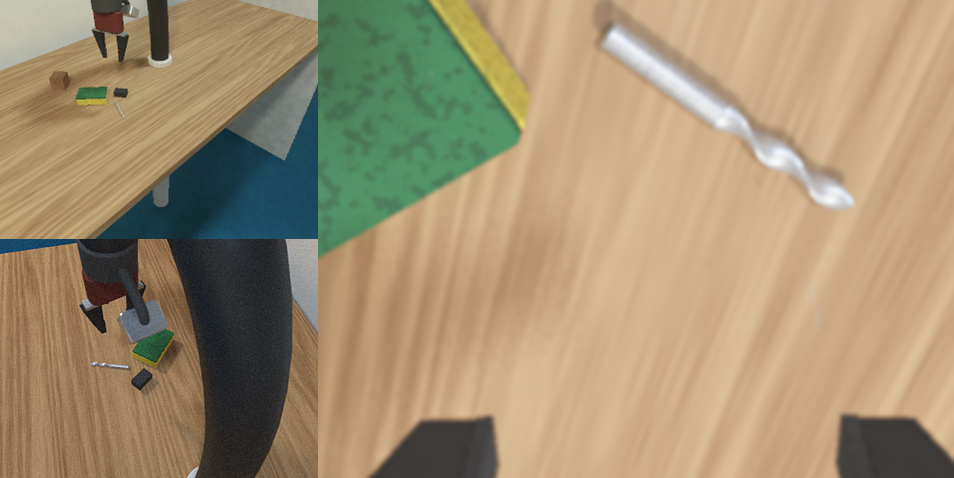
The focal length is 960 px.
checking depth order, point <560, 432> or the sponge seen at <321, 108> nearer the camera?

sponge seen at <321, 108>

Report the point-to-point distance between point <749, 53> and the sponge seen at <321, 108>. (Unit: cm)

11.0

I'd like to know the distance between point <686, 94> and point <609, 22>. (Unit: cm)

2.7

Find the distance between point <686, 94> and the camera. (Unit: cm)

25.4

what depth is point <749, 53> at
(Unit: cm)

25.6

how far away is point <609, 22> from the camera in this shot
(Unit: cm)

25.2

